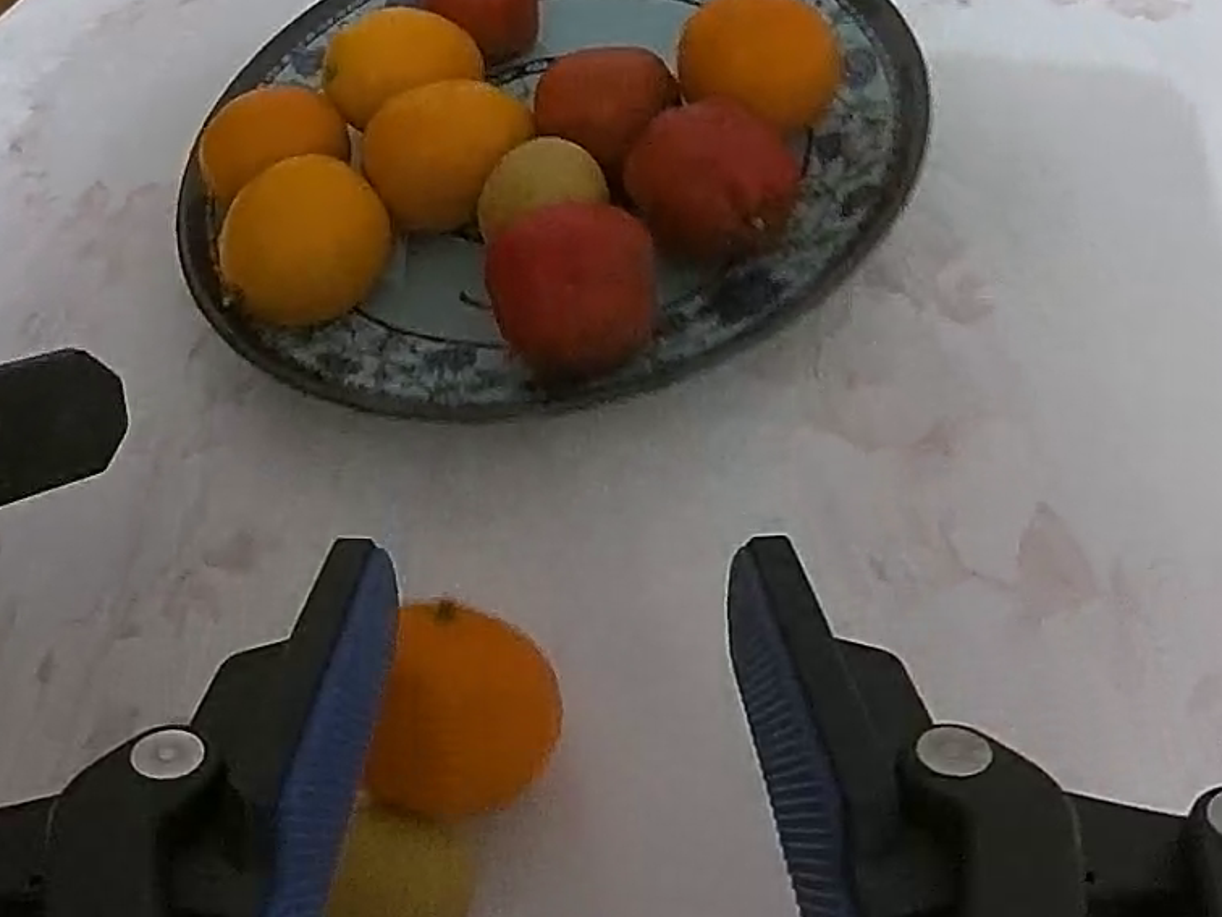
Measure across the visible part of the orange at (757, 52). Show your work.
True size ≈ 3.4 cm
Opposite edges: (684, 27), (839, 81)
Size in the image = √((839 - 684)² + (81 - 27)²) = 164 px
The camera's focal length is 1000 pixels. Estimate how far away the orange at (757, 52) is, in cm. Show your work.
Depth = focal length · true size / size in the image = 1000 · 3.4 / 164 = 20.7 cm
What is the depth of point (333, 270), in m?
0.189
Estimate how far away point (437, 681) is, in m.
0.129
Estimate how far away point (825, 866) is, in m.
0.073
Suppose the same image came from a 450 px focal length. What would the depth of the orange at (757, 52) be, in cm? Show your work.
Depth = focal length · true size / size in the image = 450 · 3.4 / 164 = 9.3 cm
